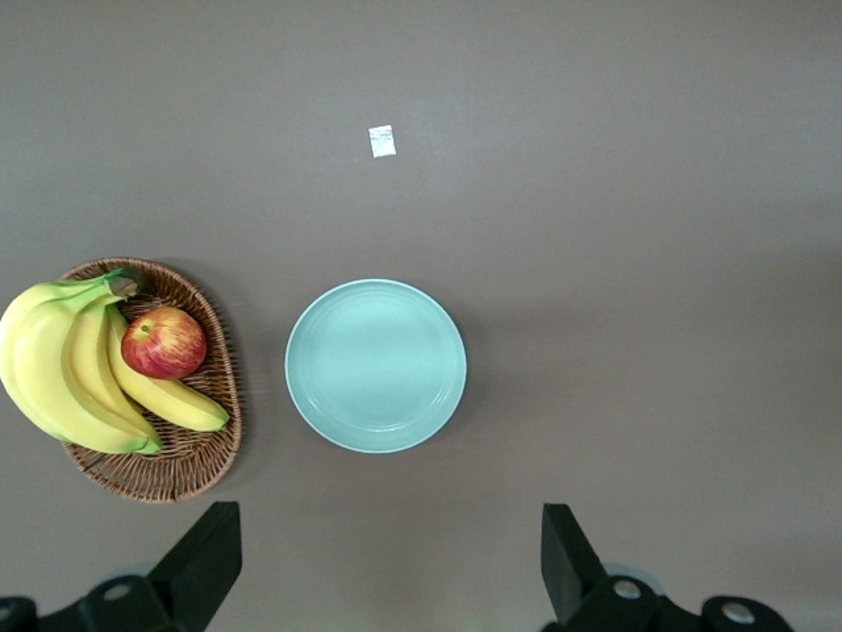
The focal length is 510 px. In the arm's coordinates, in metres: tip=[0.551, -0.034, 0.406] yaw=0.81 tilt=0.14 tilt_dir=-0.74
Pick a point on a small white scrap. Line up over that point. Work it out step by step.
Small white scrap: pixel (382, 134)
Spot straight below the gripper: (414, 296)
Gap right in the image ~ -0.030 m
Gap up in the image ~ 0.168 m
Image right, in the arm's axes = (cos(yaw), sin(yaw)) = (cos(0.81), sin(0.81)) = (0.689, 0.724)
Image up, in the arm's axes = (-sin(yaw), cos(yaw)) = (-0.724, 0.689)
Move = gap right * image right + gap up * image up = -0.030 * (0.689, 0.724) + 0.168 * (-0.724, 0.689) = (-0.142, 0.094) m
Goal = tip + move = (0.551, -0.034) + (-0.142, 0.094) = (0.409, 0.060) m
Distance to move = sqrt((-0.142)**2 + 0.094**2) = 0.170 m
Lined up to begin with (within 0.02 m)? 0.170 >= 0.02, so no
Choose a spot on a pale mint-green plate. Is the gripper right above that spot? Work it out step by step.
Pale mint-green plate: pixel (375, 349)
Spot straight below the gripper: (414, 296)
Gap right in the image ~ -0.045 m
Gap up in the image ~ -0.062 m
Image right, in the arm's axes = (cos(yaw), sin(yaw)) = (cos(0.81), sin(0.81)) = (0.689, 0.724)
Image up, in the arm's axes = (-sin(yaw), cos(yaw)) = (-0.724, 0.689)
Move = gap right * image right + gap up * image up = -0.045 * (0.689, 0.724) + (-0.062) * (-0.724, 0.689) = (0.014, -0.075) m
Goal = tip + move = (0.551, -0.034) + (0.014, -0.075) = (0.565, -0.109) m
Distance to move = sqrt(0.014**2 + (-0.075)**2) = 0.076 m
Lined up (within 0.02 m)? 0.076 >= 0.02, so no
